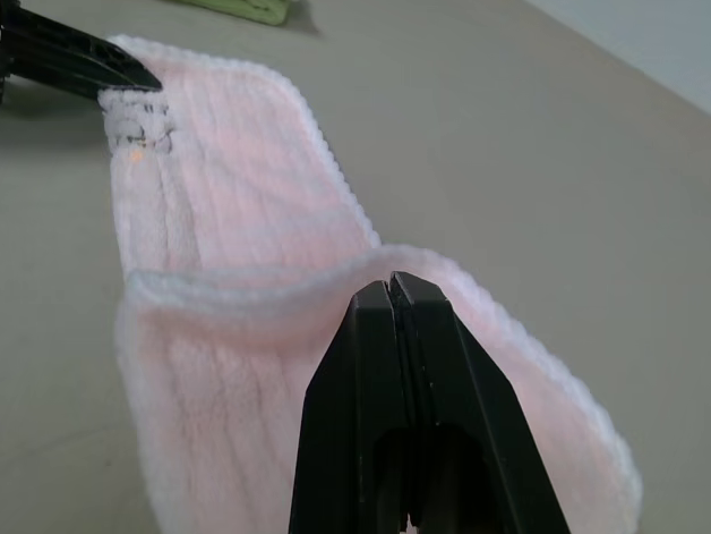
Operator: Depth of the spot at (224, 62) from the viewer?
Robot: 30.6 centimetres
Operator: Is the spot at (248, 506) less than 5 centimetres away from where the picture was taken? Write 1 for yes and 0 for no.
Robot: 0
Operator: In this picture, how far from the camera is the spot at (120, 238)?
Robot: 19.3 centimetres
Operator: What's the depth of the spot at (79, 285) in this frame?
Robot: 17.3 centimetres
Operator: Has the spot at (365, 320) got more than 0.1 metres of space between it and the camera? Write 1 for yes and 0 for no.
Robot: 0
